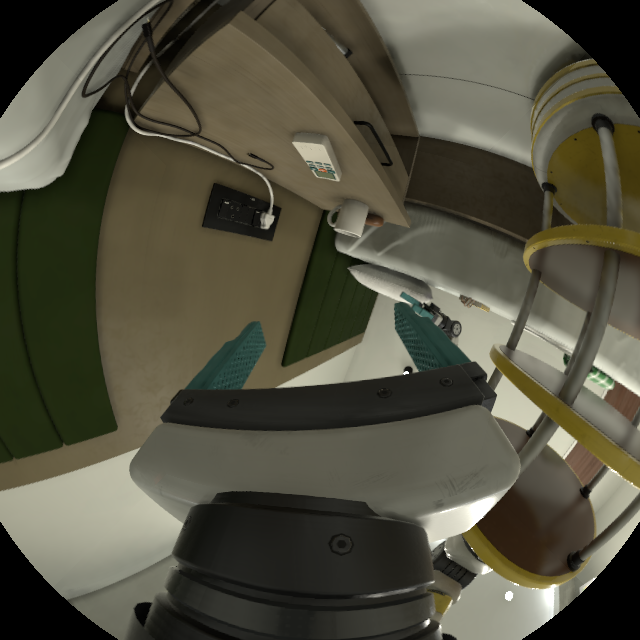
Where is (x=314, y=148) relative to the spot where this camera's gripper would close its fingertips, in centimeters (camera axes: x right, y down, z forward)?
(-1.4, -25.8, 8.5)

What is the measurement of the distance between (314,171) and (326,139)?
12.5 centimetres

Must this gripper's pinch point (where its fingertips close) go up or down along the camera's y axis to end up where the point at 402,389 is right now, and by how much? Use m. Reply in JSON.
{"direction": "down", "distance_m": 0.017}

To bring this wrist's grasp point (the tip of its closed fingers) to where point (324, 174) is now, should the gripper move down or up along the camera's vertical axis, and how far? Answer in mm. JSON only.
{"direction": "up", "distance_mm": 284}

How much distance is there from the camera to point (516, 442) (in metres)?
0.41

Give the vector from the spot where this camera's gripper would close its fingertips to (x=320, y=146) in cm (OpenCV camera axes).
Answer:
(-0.5, -25.2, 7.4)

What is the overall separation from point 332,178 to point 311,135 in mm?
142

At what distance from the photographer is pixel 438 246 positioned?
2.256 feet

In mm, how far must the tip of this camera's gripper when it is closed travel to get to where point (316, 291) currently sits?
803

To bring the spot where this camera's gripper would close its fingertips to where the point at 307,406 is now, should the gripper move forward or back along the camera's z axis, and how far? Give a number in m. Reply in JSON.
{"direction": "back", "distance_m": 0.120}

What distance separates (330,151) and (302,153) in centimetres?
4.7

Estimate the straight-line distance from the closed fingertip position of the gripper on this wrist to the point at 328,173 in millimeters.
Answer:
332

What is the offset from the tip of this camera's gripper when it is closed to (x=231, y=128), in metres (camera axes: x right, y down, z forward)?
(-0.150, -0.317, 0.073)

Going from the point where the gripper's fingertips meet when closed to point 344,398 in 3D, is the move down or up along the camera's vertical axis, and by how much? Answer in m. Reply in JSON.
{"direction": "down", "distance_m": 0.019}

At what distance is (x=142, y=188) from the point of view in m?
0.30

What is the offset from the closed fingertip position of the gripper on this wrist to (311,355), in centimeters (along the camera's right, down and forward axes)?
(-5.1, 18.3, 100.5)

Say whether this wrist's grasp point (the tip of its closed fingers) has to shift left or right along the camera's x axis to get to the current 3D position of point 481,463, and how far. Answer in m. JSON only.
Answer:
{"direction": "right", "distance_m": 0.029}

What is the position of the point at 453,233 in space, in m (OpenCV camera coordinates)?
(0.459, -0.298, 0.652)

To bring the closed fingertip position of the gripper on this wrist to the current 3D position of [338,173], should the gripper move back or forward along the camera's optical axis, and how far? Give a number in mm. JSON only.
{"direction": "forward", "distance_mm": 183}

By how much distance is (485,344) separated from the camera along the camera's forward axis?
4.919 feet
